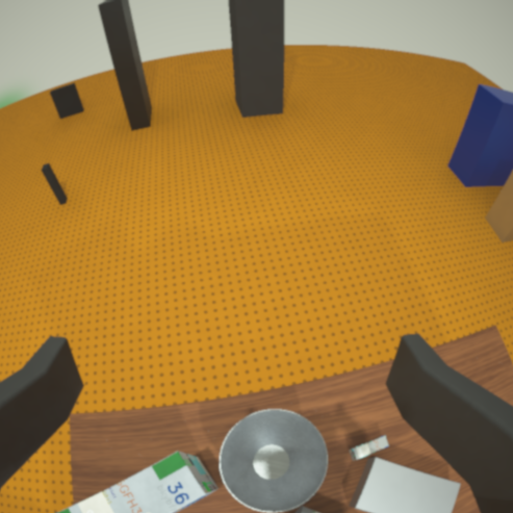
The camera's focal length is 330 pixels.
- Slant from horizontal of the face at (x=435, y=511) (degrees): 0
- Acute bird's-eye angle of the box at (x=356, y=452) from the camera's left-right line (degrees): 17
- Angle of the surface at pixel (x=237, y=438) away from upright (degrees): 30
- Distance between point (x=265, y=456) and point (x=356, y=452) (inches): 5
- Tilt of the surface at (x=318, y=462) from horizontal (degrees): 64
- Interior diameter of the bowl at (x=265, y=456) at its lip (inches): 5
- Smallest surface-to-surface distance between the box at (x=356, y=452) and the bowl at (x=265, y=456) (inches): 2
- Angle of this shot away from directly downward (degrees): 38
